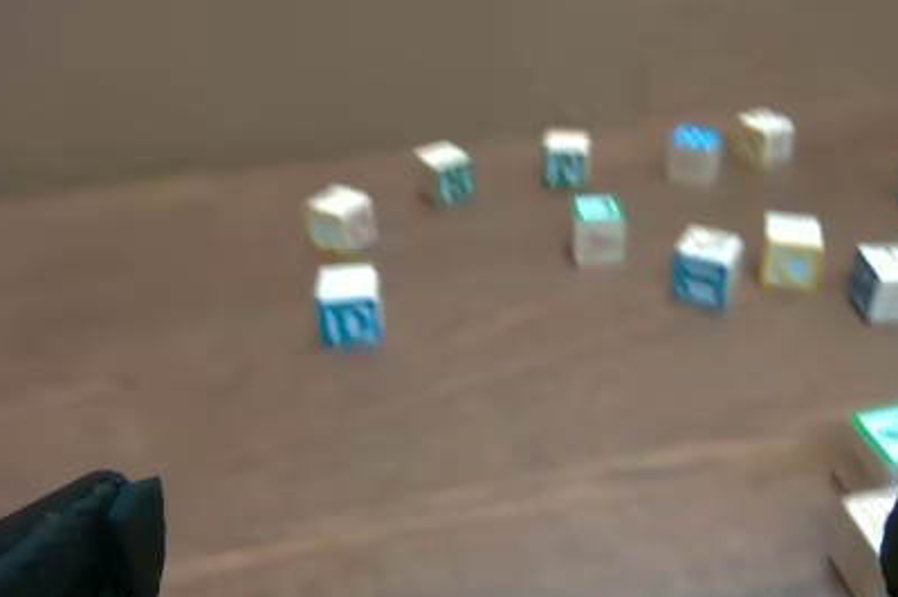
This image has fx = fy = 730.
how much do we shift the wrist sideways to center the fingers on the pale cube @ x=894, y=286 For the pale cube @ x=894, y=286: 205 millimeters right.
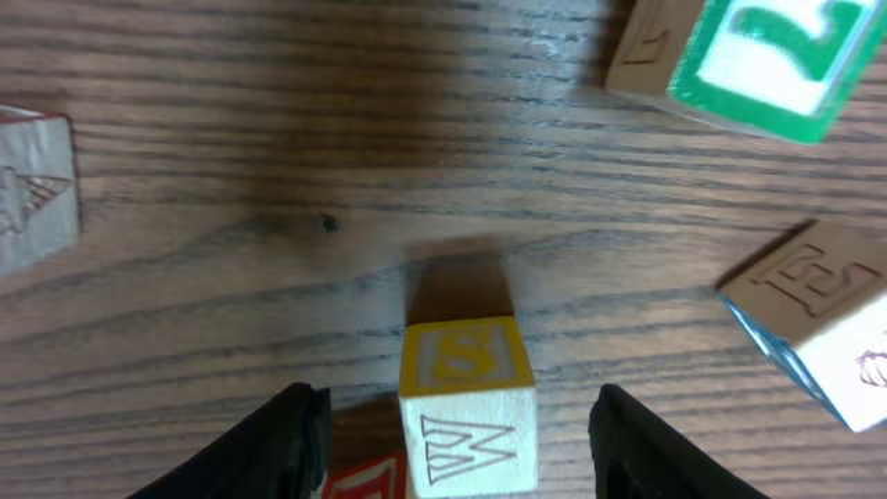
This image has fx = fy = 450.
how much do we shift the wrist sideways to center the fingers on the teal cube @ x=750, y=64 For the teal cube @ x=750, y=64: 50 millimeters right.
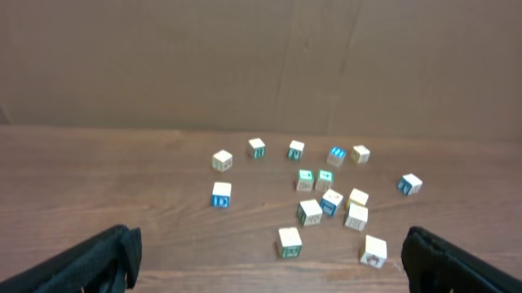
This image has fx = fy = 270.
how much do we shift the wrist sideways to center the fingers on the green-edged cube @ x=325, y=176 For the green-edged cube @ x=325, y=176: 124 millimeters right.
